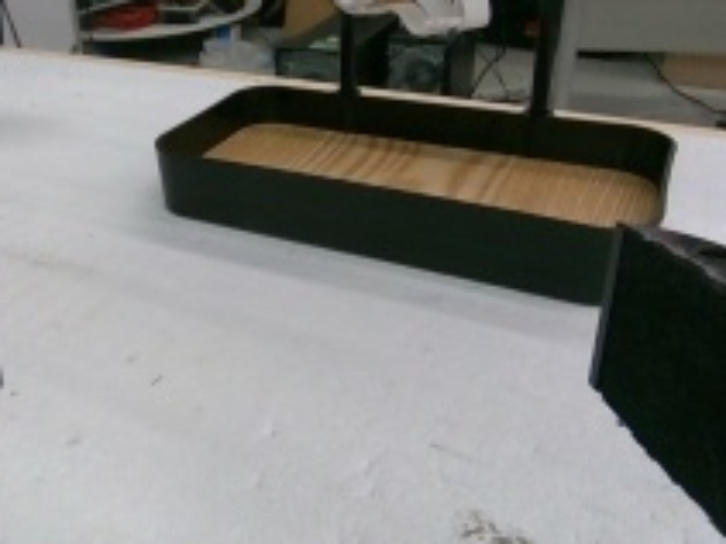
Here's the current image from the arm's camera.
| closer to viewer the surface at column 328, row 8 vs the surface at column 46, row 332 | surface at column 46, row 332 |
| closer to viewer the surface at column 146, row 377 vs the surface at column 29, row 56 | surface at column 146, row 377 |
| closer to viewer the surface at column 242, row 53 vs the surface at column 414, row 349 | surface at column 414, row 349 |
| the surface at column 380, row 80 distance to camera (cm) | 177.4 |
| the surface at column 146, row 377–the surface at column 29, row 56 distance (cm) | 43.6 |
